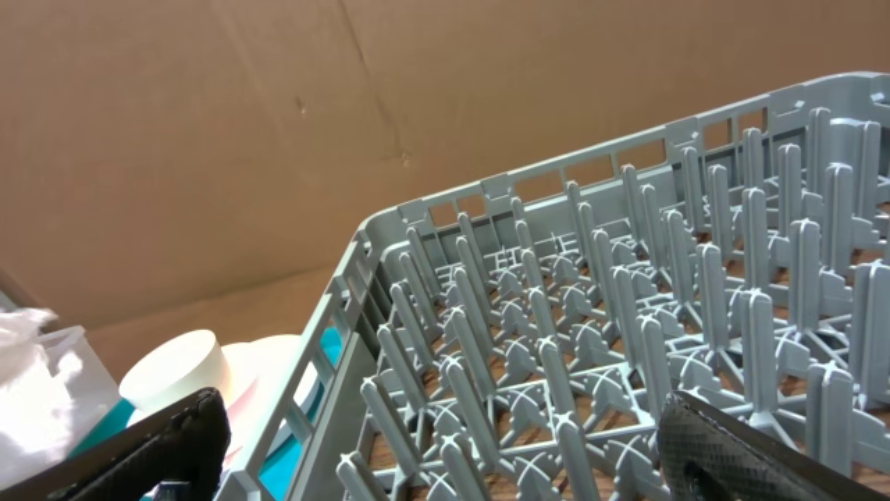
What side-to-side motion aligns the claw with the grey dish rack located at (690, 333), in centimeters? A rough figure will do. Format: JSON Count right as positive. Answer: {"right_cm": 18}
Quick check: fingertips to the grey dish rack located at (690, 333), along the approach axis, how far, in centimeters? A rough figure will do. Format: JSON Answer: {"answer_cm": 20}
